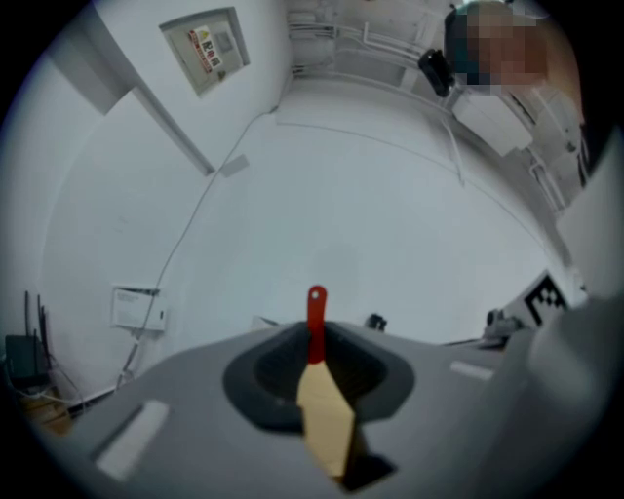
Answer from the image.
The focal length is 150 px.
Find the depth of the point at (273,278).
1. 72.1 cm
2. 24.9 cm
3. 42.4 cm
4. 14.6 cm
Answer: 1.
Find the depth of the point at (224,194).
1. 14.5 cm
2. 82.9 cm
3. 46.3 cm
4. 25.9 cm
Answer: 2.
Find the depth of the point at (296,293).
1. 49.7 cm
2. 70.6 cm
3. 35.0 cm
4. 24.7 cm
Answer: 2.
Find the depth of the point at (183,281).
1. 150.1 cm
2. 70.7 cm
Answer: 2.
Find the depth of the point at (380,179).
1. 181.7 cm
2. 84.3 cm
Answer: 2.
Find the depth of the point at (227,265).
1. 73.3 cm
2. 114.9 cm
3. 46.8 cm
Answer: 1.
